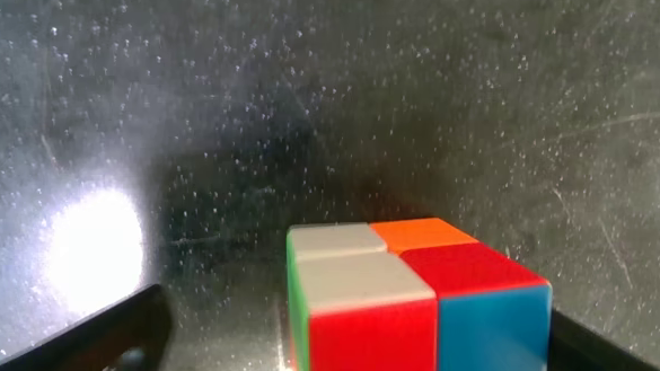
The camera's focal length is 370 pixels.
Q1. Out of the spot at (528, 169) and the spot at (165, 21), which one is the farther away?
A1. the spot at (528, 169)

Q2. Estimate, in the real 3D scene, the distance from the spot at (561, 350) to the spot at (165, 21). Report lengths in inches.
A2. about 4.8 inches

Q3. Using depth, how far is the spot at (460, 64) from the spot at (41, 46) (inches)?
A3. about 4.7 inches

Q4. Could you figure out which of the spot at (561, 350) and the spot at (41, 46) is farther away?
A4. the spot at (41, 46)

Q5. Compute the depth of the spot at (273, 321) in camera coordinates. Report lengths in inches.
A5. about 4.6 inches

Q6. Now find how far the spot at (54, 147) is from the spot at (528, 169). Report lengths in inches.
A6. about 5.7 inches

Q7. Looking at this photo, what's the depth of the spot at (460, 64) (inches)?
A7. about 4.6 inches

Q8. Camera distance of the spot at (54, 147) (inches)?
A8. about 4.0 inches

